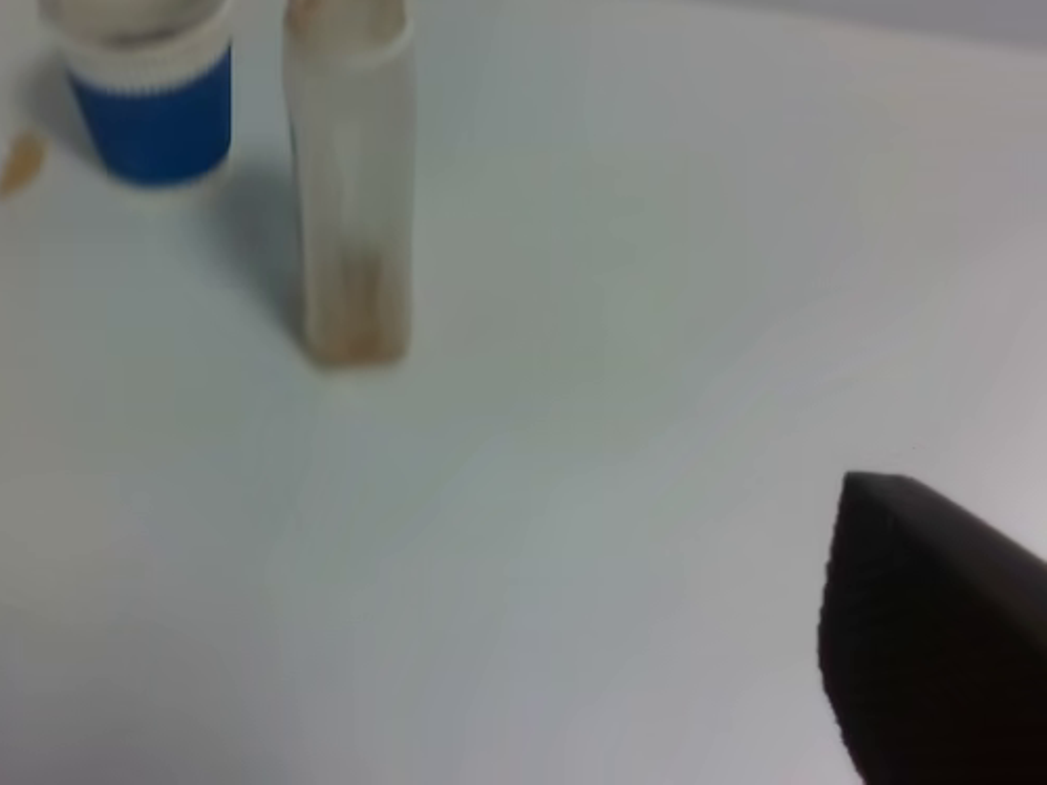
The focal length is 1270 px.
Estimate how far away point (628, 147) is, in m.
0.576
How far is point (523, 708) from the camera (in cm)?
38.5
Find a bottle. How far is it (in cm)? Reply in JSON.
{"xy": [349, 28], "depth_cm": 38.8}
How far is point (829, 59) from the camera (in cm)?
62.6
